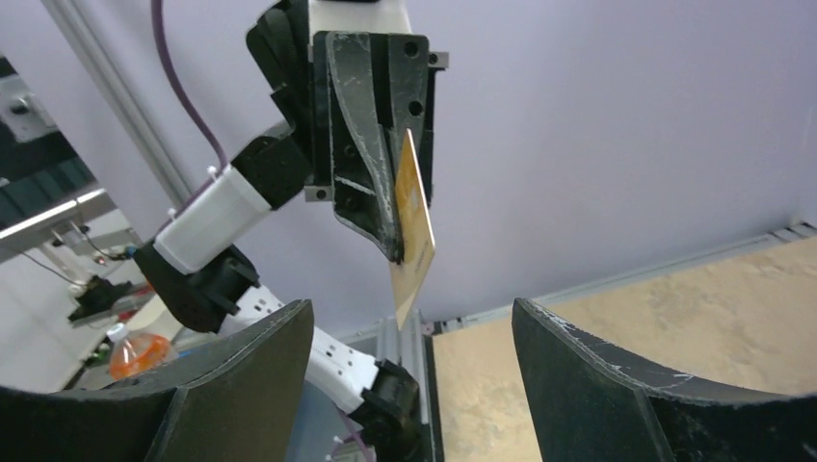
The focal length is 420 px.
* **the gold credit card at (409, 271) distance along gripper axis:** 2.5 cm
